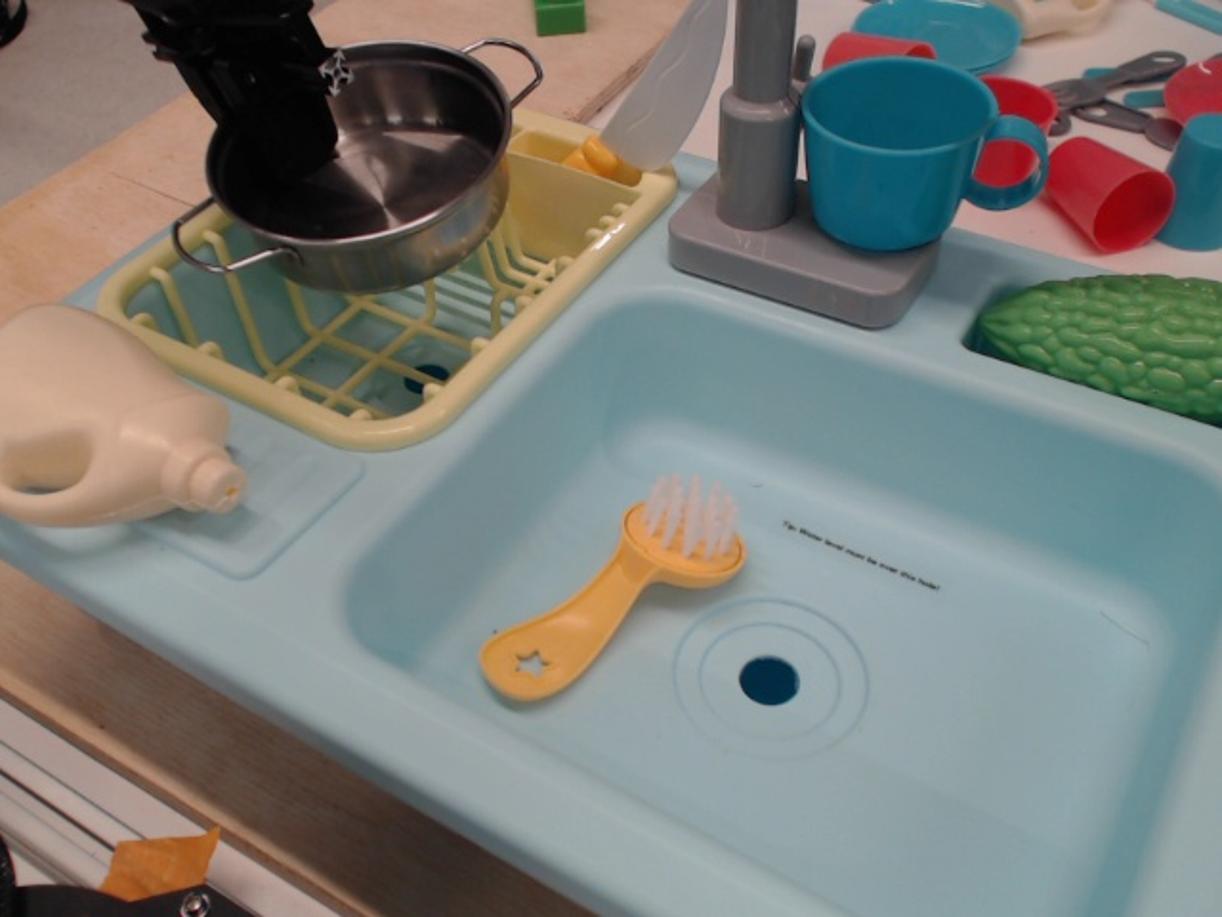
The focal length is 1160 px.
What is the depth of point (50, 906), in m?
0.263
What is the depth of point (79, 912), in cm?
26.2
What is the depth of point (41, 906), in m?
0.263
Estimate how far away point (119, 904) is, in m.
0.263
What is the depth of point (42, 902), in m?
0.264
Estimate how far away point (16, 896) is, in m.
0.265
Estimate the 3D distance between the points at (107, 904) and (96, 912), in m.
0.003
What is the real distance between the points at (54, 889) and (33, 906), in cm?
0.5
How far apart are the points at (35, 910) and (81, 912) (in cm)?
1.1
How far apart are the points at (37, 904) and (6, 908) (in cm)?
0.7
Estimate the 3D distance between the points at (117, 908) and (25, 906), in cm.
2.1
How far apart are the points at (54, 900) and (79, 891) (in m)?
0.005
